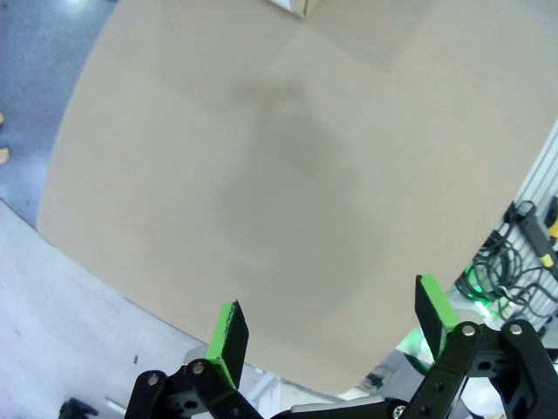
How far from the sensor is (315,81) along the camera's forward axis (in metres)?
0.337

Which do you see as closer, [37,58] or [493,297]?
[493,297]

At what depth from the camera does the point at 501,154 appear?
355mm

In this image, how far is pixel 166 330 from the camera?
1569 millimetres

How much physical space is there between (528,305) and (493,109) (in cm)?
51.8

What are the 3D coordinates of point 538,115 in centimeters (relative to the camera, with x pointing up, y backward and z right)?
(14.3, -33.3, 36.9)

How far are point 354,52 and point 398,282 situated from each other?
306 mm

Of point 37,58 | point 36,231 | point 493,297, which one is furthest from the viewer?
point 36,231

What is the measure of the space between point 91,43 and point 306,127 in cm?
136.1

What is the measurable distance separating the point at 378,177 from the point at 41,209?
497 mm

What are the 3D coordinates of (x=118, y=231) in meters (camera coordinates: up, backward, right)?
(-0.023, -0.403, -0.230)

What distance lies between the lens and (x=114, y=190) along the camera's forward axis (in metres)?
0.384

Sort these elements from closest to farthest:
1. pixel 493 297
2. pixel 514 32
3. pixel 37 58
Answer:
pixel 514 32
pixel 493 297
pixel 37 58

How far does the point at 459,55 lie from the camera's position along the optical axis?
31.7cm

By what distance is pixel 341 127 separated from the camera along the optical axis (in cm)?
35.4

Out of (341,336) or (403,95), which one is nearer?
(403,95)

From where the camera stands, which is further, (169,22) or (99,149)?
(99,149)

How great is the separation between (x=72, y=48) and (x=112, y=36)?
4.112ft

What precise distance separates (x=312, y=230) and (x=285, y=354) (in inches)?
8.47

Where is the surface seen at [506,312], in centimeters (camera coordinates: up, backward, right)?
(-20.3, -52.1, 46.5)

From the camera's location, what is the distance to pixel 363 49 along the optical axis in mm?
323

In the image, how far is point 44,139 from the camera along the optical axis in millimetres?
1267

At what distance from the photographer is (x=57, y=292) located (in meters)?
1.534
